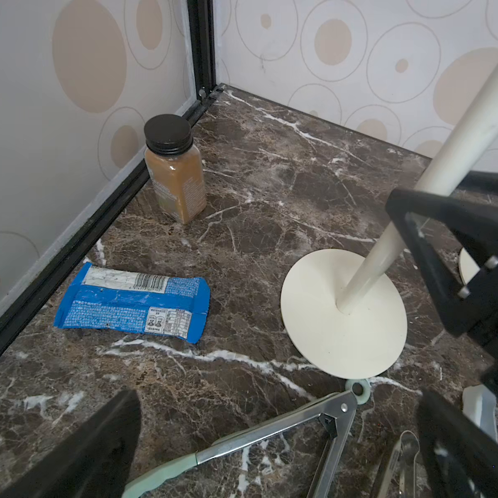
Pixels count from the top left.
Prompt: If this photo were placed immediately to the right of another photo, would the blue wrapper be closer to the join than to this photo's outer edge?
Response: Yes

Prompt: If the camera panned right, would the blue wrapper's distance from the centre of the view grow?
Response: Yes

